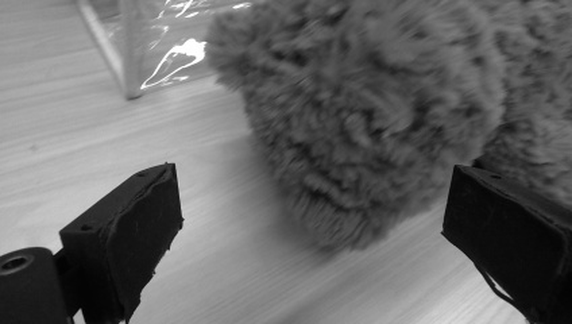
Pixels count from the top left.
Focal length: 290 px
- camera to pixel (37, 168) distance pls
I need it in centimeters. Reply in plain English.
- 18.0 cm or so.
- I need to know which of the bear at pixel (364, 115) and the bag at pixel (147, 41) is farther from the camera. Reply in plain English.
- The bag lies farther out.
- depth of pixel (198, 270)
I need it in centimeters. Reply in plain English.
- Roughly 15.6 cm from the viewpoint.
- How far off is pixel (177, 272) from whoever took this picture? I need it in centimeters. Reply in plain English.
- The depth is 15.4 cm.
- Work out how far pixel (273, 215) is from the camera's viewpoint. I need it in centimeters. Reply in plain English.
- About 18.0 cm.
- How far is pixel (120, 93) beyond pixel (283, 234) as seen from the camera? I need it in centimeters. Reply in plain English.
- Just about 5.3 cm.
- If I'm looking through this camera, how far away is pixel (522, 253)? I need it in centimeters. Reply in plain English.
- 6.6 cm from the camera.
